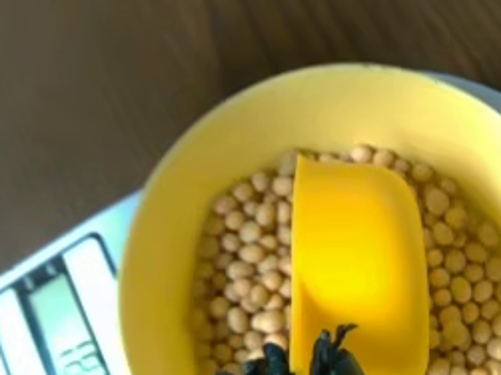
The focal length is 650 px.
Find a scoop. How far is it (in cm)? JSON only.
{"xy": [358, 224], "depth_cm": 14.3}
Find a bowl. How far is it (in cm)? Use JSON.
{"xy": [326, 108], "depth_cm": 19.1}
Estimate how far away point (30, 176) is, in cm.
28.1
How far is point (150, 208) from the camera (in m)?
0.180
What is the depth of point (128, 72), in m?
0.289
